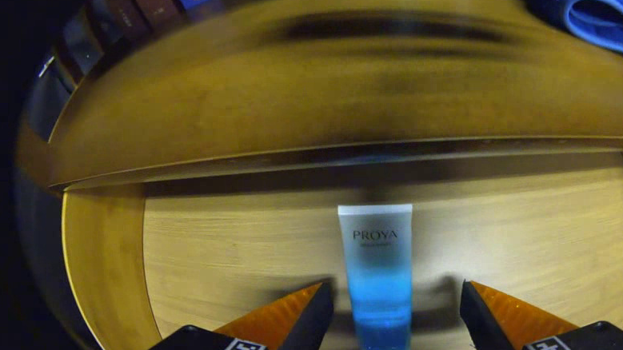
If I drew a straight line from the countertop at x=328, y=93 to the white-to-blue cosmetic tube at x=377, y=285, how long would it be?
(1) 19.6cm
(2) 2.6cm
(3) 10.1cm
(4) 5.2cm
Answer:
3
need distance point x=216, y=36 to point x=254, y=137
(1) 9.0cm
(2) 19.1cm
(3) 4.2cm
Answer:
1
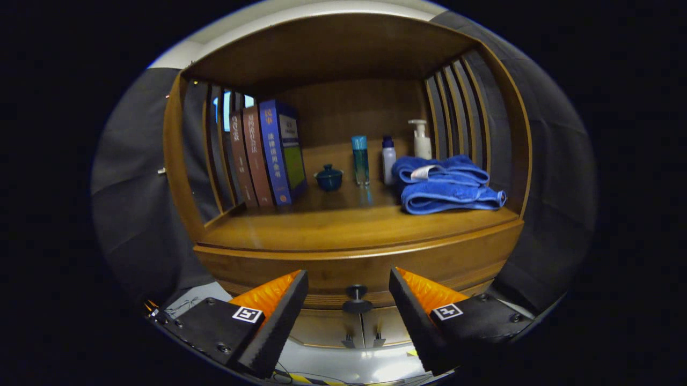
If I drew a straight line from the drawer at x=370, y=262 to point x=375, y=231, how long would it be?
(1) 1.8cm
(2) 1.0cm
(3) 5.2cm
(4) 3.0cm
Answer:
3
need distance the small lidded cup at x=328, y=177 to point x=387, y=89
(1) 120.1cm
(2) 36.2cm
(3) 65.9cm
Answer:
2
